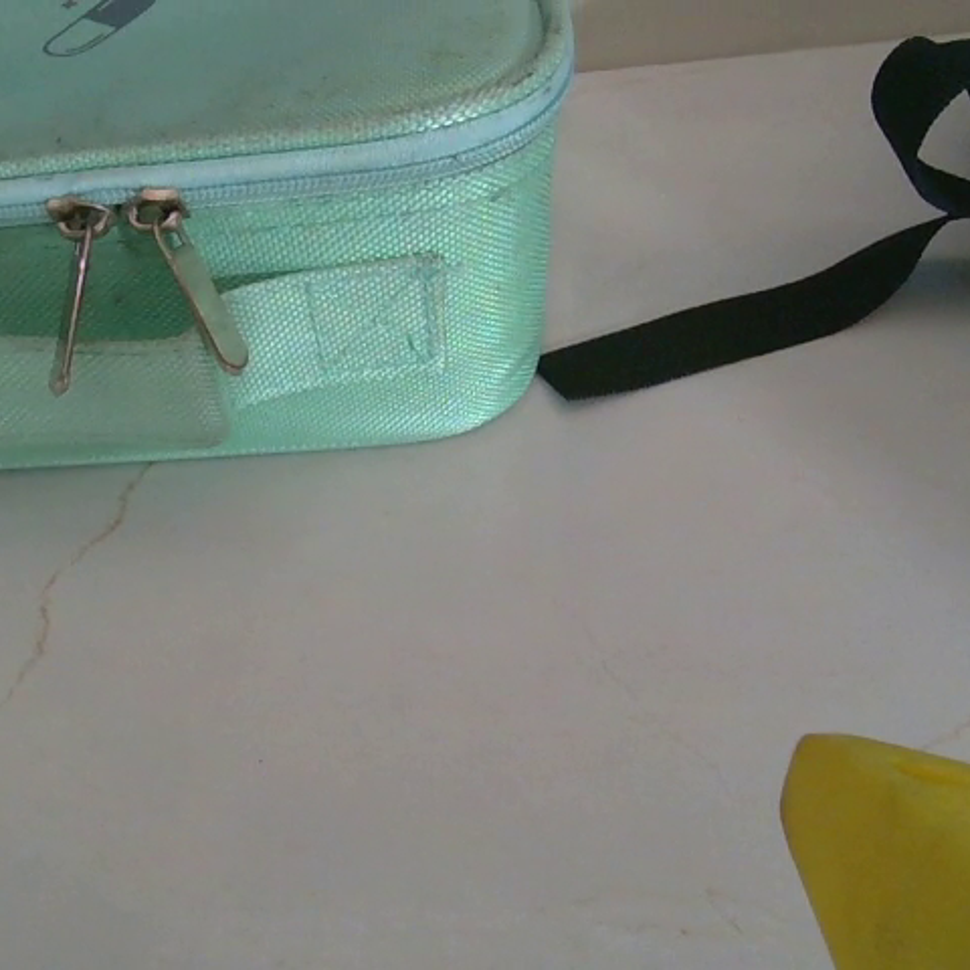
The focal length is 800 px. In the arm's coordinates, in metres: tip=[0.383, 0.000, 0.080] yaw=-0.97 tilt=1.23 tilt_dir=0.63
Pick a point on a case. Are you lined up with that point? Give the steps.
Case: at (126, 223)
Going straight down, the gripper lands at: (422, 930)
Error right in the image ≈ -0.050 m
Error up in the image ≈ 0.111 m
Image right, in the arm's axes = (cos(yaw), sin(yaw)) = (cos(-0.97), sin(-0.97)) = (0.565, -0.825)
Image up, in the arm's axes = (-sin(yaw), cos(yaw)) = (0.825, 0.565)
Move = error right · image right + error up · image up = -0.050 · (0.565, -0.825) + 0.111 · (0.825, 0.565) = (0.063, 0.104) m
Goal = tip + move = (0.383, 0.000) + (0.063, 0.104) = (0.446, 0.104) m
Distance to move = √(0.063² + 0.104²) = 0.122 m
Lined up (within 0.02 m)? 0.122 ≥ 0.02, so no
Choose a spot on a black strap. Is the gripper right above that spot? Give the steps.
Black strap: at (732, 334)
Going straight down, the gripper lands at: (422, 930)
Error right in the image ≈ 0.099 m
Error up in the image ≈ 0.154 m
Image right, in the arm's axes = (cos(yaw), sin(yaw)) = (cos(-0.97), sin(-0.97)) = (0.565, -0.825)
Image up, in the arm's axes = (-sin(yaw), cos(yaw)) = (0.825, 0.565)
Move = error right · image right + error up · image up = 0.099 · (0.565, -0.825) + 0.154 · (0.825, 0.565) = (0.183, 0.005) m
Goal = tip + move = (0.383, 0.000) + (0.183, 0.005) = (0.566, 0.005) m
Distance to move = √(0.183² + 0.005²) = 0.183 m
Lined up (within 0.02 m)? 0.183 ≥ 0.02, so no
